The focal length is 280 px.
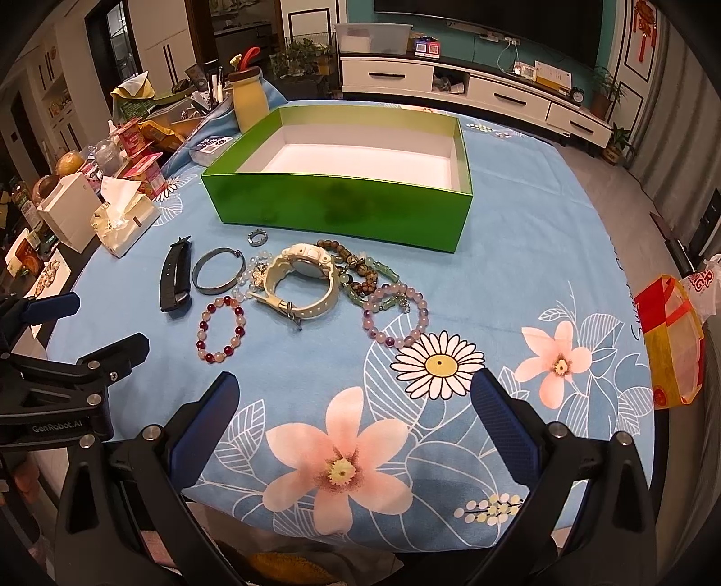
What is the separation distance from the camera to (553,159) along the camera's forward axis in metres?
0.41

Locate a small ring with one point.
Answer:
[257,238]

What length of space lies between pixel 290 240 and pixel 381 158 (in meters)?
0.20

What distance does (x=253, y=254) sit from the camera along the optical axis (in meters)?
0.28

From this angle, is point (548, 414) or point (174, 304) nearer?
point (548, 414)

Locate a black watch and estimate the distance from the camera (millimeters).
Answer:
(174,282), 224 millimeters

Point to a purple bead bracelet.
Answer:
[397,316]

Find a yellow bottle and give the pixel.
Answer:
(248, 102)

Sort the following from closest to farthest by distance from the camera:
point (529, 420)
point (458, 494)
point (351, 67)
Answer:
point (529, 420) → point (458, 494) → point (351, 67)

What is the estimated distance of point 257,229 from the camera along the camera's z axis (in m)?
0.29

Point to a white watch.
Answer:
(300, 280)

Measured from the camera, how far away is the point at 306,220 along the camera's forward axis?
0.28 metres

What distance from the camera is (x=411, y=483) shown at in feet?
0.51

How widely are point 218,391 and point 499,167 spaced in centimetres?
45.8

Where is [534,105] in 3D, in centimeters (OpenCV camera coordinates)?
(119.3, -125.9, 125.2)

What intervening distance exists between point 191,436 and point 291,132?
0.45m

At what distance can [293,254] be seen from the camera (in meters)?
0.22

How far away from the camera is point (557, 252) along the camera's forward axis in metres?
0.27

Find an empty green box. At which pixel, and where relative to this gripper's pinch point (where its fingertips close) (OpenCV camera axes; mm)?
(343, 205), offset (-14, -118, 120)

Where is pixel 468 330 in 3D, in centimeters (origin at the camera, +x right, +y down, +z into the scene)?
(9.5, 3.1, 22.1)

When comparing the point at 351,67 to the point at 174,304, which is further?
the point at 351,67

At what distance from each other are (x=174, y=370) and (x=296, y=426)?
12.6cm

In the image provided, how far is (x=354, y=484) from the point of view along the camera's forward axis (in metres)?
0.16
